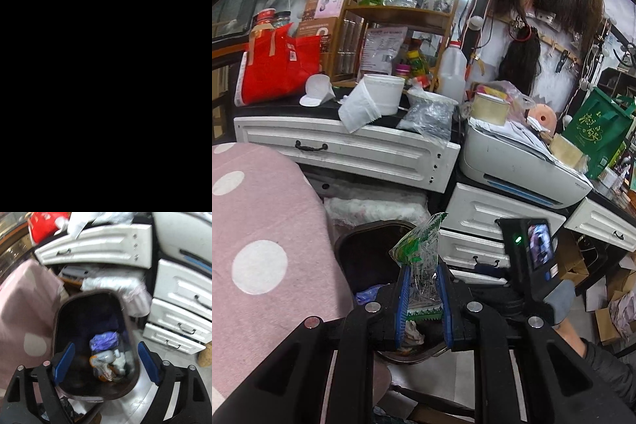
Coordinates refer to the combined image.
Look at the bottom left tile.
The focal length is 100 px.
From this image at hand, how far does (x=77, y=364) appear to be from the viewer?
1.113 ft

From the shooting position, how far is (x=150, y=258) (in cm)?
24.7

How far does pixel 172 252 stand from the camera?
0.190 meters

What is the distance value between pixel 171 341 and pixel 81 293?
0.547 meters

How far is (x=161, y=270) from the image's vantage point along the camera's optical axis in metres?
0.262

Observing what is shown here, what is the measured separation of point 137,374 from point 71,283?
676 mm

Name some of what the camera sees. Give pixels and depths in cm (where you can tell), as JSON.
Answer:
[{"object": "purple bag", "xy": [104, 341], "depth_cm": 47.4}, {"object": "white drawers", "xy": [193, 303]}]

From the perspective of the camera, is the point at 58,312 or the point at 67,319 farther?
the point at 67,319

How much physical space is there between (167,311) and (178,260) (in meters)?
0.229

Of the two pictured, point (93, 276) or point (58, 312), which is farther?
point (93, 276)

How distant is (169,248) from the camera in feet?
0.603

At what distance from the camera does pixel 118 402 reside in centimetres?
50.3

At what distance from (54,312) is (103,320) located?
205 millimetres

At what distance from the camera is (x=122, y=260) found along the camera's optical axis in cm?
30.6

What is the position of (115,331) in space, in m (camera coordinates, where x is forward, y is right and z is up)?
(0.489, 0.048, -0.065)

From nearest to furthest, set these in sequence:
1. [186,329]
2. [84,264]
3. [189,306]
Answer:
[189,306]
[186,329]
[84,264]

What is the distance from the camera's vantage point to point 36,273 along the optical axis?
0.232m

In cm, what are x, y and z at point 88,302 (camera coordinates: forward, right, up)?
(33.6, -6.0, 5.2)
